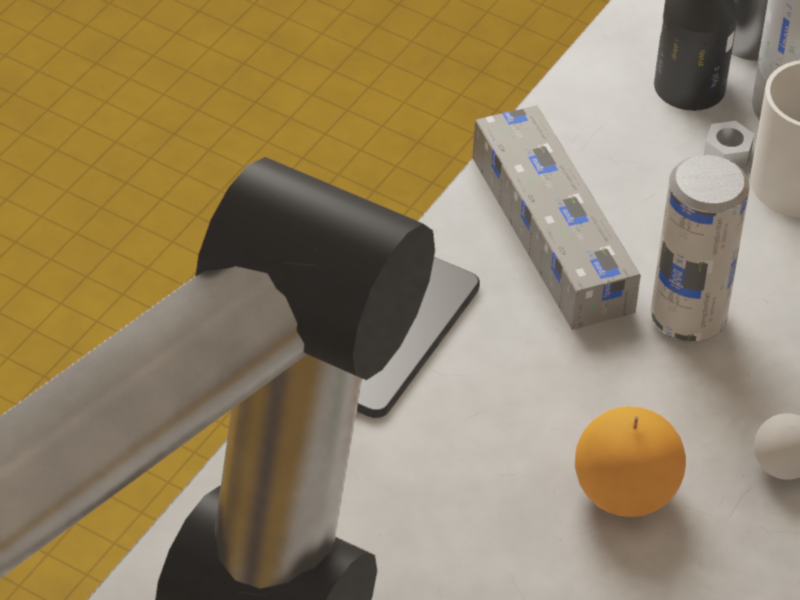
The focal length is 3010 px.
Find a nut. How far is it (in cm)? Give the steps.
Pixel: (730, 137)
Opposite edges: (708, 133), (751, 149)
Span in the image = √((751 − 708)² + (149 − 133)²) = 46 px
Physical span ≈ 3.3 cm
Distance = focal length × physical span ÷ span in the image = 3010 × 3.3 ÷ 46 = 215.9 cm
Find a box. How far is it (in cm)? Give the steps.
Pixel: (555, 217)
Opposite edges: (518, 237), (591, 195)
Span in the image = √((591 − 518)² + (237 − 195)²) = 84 px
Physical span ≈ 6.0 cm
Distance = focal length × physical span ÷ span in the image = 3010 × 6.0 ÷ 84 = 215.0 cm
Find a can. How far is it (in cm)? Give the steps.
Pixel: (699, 247)
Opposite edges: (660, 242), (737, 255)
Span in the image = √((737 − 660)² + (255 − 242)²) = 78 px
Physical span ≈ 5.2 cm
Distance = focal length × physical span ÷ span in the image = 3010 × 5.2 ÷ 78 = 200.7 cm
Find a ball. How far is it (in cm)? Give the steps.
Pixel: (779, 446)
Opposite edges: (777, 415), (777, 477)
Span in the image = 477 − 415 = 62 px
Physical span ≈ 4.0 cm
Distance = focal length × physical span ÷ span in the image = 3010 × 4.0 ÷ 62 = 194.2 cm
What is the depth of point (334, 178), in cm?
350.2
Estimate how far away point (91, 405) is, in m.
1.536
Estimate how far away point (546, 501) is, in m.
1.962
